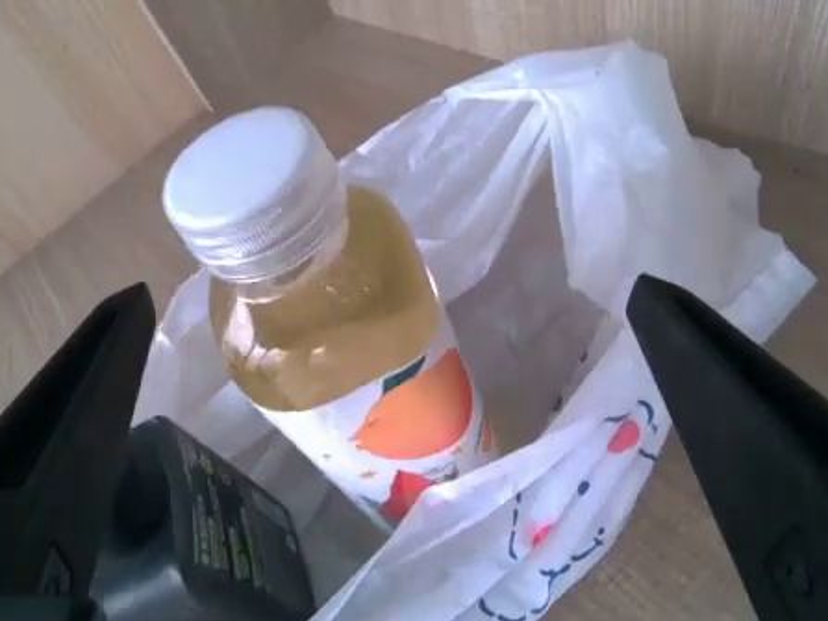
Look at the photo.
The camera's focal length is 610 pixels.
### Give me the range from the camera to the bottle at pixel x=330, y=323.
Somewhere near 157 millimeters.

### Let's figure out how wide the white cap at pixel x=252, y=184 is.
It measures about 38 millimeters.

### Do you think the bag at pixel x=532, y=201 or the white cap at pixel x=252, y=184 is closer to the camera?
It's the white cap.

